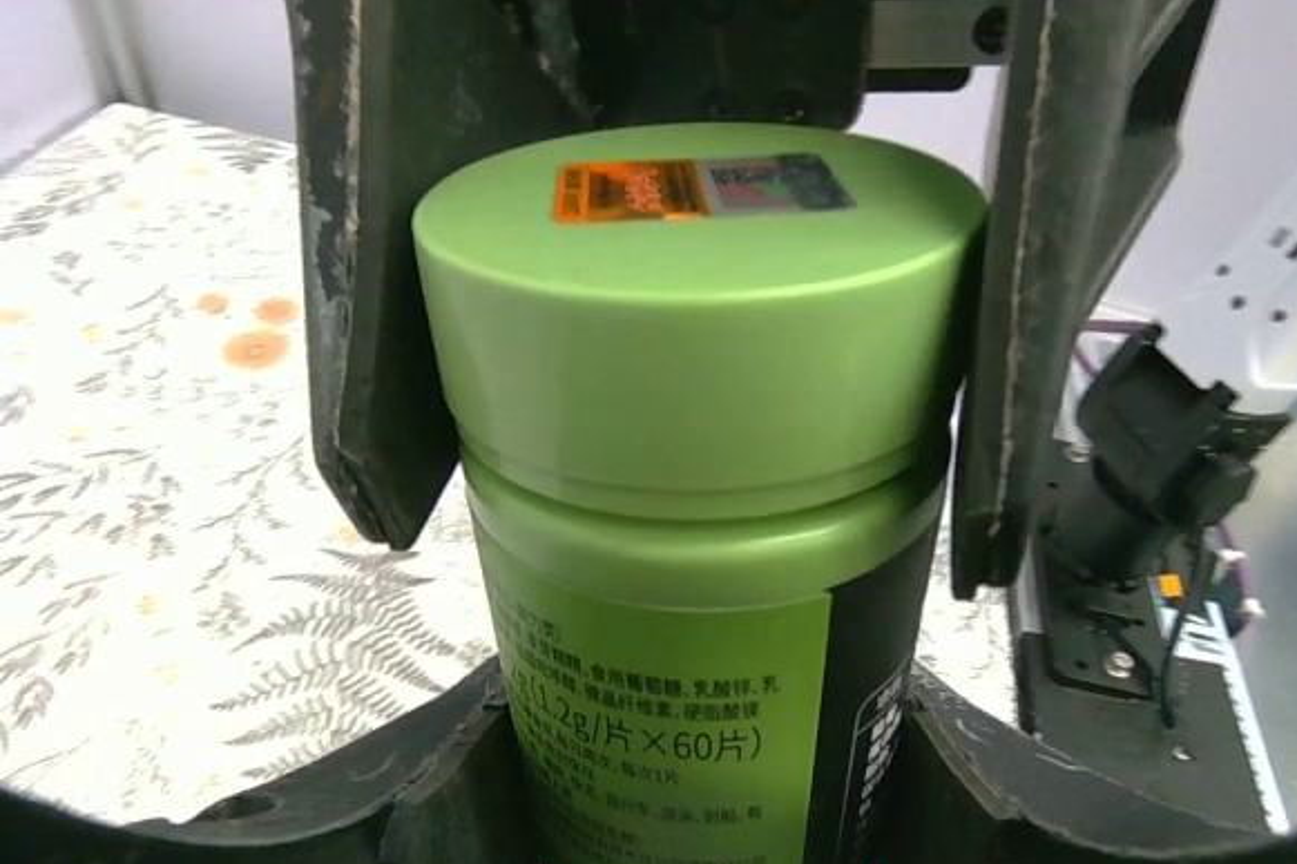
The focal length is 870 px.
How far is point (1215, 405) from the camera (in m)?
0.397
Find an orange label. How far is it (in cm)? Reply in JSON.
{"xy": [592, 188], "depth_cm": 7.7}
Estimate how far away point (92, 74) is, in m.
0.691
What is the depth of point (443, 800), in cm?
8.4
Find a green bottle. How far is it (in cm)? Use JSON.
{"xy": [702, 322], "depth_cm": 5.9}
